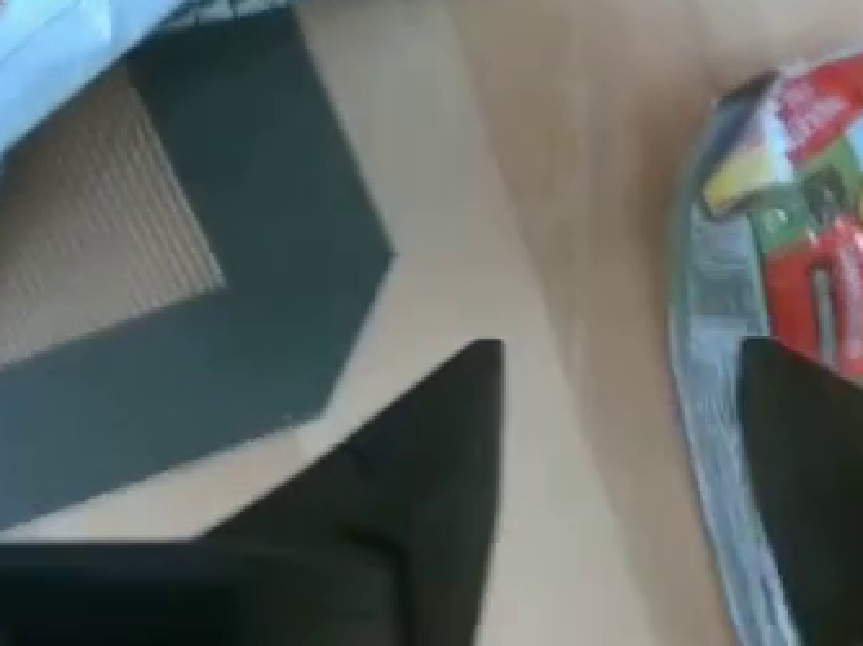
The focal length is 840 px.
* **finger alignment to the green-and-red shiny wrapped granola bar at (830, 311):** 0.026 m right, 0.008 m up.
